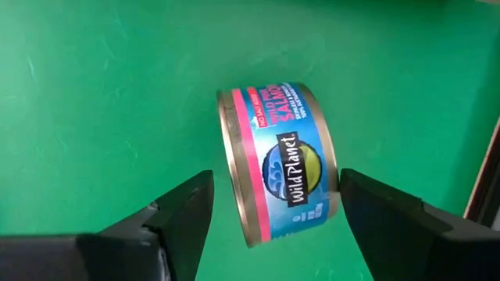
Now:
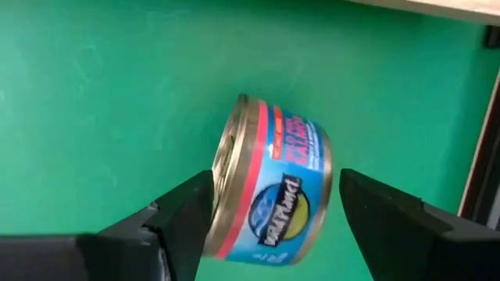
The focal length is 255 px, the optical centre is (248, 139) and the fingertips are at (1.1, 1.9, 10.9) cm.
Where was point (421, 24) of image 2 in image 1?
[443, 7]
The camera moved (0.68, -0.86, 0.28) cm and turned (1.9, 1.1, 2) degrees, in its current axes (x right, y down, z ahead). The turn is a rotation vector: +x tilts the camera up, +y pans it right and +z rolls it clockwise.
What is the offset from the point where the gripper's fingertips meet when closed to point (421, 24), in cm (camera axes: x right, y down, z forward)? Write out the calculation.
In image 1: (443, 7)
Lens distortion: small, but the parallax is too slight for a reliable depth
Estimated depth ~ 16.7 cm
Right of the camera ~ 11.5 cm
Down from the camera ~ -7.7 cm
From the fingertips = (right, down, depth) - fingertips = (11.5, -7.7, 16.7) - (1.1, 1.9, 10.9) = (10.4, -9.6, 5.8) cm
Between the fingers? no
